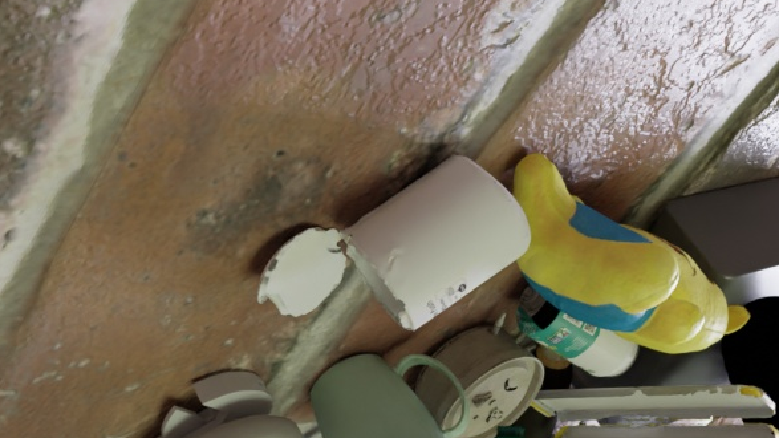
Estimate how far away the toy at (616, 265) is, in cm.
88.3
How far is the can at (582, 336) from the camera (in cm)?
98.3
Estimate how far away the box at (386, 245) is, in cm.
76.6
